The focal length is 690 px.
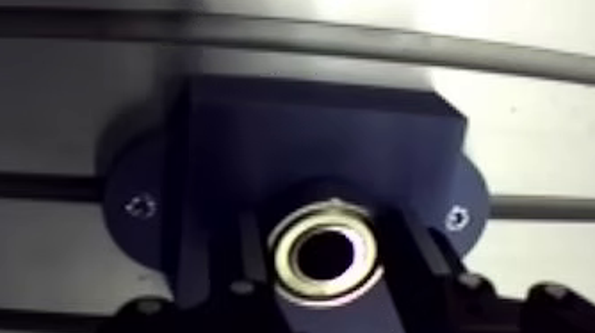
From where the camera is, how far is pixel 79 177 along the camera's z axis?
0.20 m

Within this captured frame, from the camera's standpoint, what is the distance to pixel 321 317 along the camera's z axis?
0.20m

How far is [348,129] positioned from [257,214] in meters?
0.03

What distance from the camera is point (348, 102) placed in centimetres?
17.9

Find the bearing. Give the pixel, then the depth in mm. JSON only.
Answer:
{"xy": [328, 255], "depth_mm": 183}

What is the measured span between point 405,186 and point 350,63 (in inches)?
1.53

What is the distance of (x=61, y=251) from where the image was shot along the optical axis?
20.3cm

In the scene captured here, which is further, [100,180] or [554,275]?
[554,275]

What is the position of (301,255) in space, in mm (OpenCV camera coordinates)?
(1, 23, 180)

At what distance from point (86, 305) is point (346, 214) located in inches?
3.69

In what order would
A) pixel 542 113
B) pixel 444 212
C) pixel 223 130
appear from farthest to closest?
pixel 542 113, pixel 444 212, pixel 223 130

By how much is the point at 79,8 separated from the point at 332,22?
0.229 feet

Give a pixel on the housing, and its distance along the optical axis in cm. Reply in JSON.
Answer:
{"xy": [319, 141], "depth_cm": 17.6}

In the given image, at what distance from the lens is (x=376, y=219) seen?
0.593 feet

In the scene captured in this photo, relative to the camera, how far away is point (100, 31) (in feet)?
0.60

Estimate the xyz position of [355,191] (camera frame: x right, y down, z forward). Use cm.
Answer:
(1.5, 0.7, 18.1)

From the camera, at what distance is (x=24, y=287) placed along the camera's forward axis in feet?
0.67

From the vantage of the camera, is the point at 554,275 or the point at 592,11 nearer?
the point at 592,11

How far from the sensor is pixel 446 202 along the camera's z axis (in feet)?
0.62
